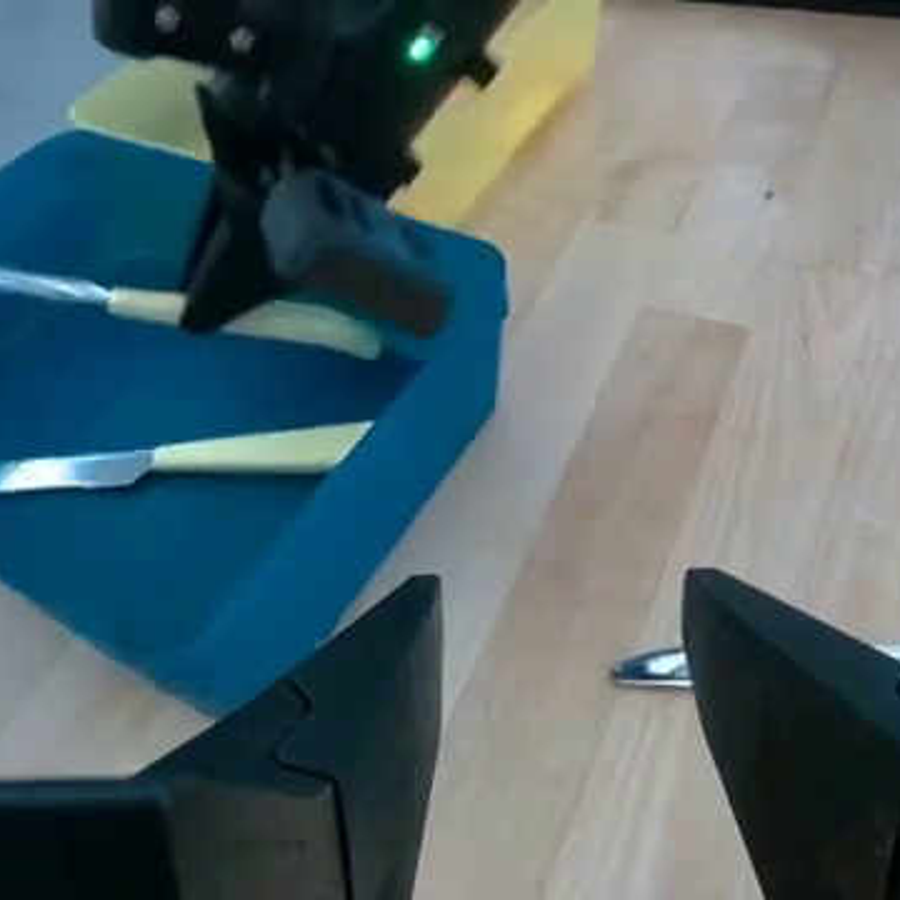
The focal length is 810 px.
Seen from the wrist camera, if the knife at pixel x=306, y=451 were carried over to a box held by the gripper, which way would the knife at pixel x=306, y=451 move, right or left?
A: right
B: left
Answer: A
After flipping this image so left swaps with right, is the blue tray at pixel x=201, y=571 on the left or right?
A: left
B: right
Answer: B
